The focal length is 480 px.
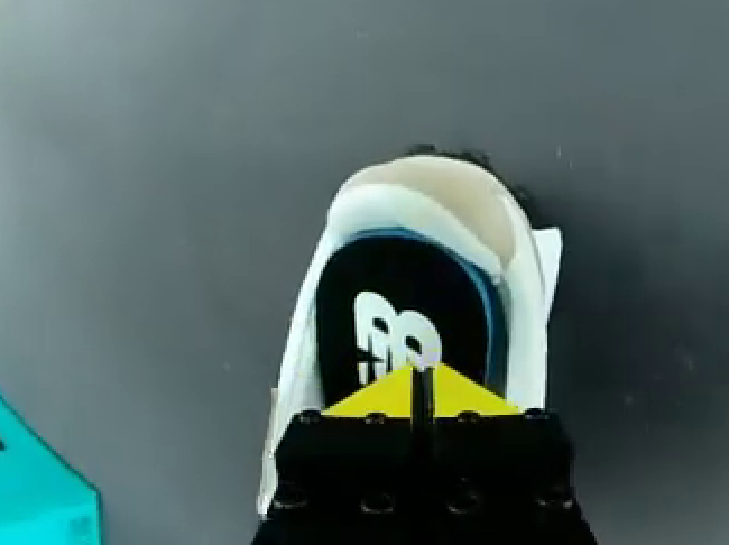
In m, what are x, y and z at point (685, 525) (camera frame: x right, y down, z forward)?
(0.157, 0.144, 0.181)

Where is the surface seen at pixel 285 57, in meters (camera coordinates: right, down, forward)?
(-0.052, -0.133, 0.274)

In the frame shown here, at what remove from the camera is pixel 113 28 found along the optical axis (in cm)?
34.6

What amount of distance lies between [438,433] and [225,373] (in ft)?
0.690

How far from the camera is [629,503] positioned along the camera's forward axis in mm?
193

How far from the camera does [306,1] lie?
0.274 m

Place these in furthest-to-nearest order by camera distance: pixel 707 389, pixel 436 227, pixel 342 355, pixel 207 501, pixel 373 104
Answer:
1. pixel 207 501
2. pixel 373 104
3. pixel 707 389
4. pixel 342 355
5. pixel 436 227

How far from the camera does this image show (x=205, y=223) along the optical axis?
0.283m

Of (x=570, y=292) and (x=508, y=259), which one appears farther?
(x=570, y=292)

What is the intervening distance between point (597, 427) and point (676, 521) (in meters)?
0.077

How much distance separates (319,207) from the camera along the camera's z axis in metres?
0.257

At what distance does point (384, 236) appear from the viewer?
0.417 feet

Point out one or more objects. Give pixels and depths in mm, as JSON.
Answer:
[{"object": "insole", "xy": [382, 285], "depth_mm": 132}]

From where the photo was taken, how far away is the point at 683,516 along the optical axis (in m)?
0.182

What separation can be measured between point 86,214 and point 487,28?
0.320 meters

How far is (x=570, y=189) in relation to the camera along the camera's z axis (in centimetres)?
21.2

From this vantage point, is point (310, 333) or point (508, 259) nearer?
point (508, 259)

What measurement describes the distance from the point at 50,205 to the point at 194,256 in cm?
18.6
